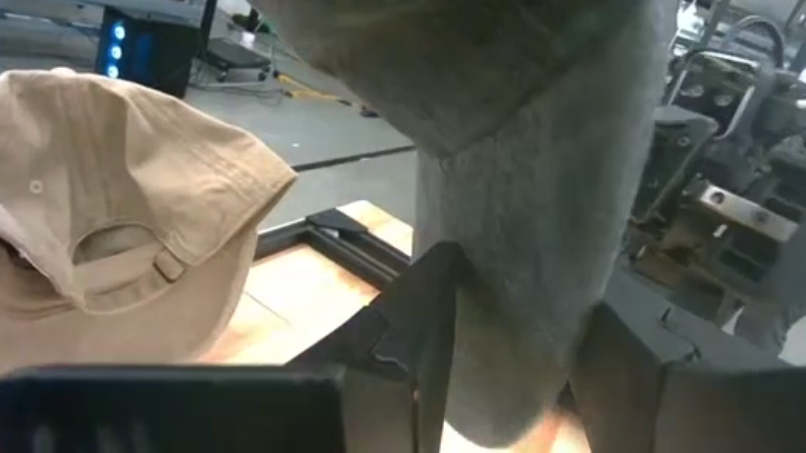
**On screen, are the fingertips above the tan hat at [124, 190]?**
No.

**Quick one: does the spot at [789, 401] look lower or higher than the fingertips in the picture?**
Lower.

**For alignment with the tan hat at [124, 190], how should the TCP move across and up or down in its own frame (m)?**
Left by 0.230 metres; down by 0.061 metres.

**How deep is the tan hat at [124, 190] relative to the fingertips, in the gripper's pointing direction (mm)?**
About 203 millimetres.

